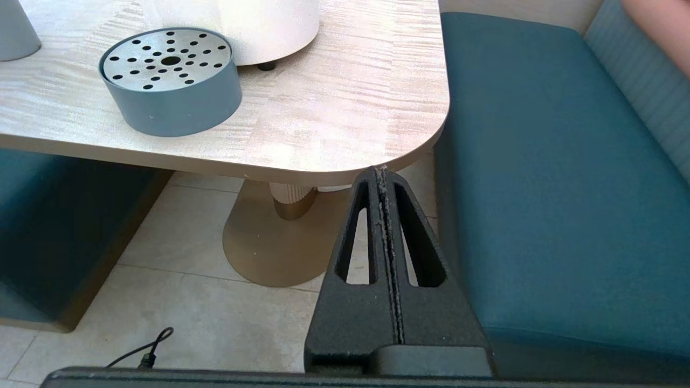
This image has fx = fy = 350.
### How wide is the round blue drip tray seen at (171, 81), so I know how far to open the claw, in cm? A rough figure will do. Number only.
11

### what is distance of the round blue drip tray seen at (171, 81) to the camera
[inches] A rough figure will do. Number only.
12

